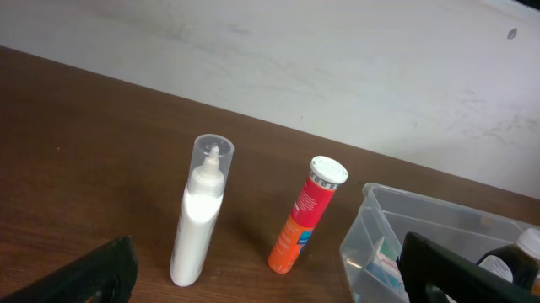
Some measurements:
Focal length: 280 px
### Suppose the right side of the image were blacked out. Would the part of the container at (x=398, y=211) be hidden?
yes

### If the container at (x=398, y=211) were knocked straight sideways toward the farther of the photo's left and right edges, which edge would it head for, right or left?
left

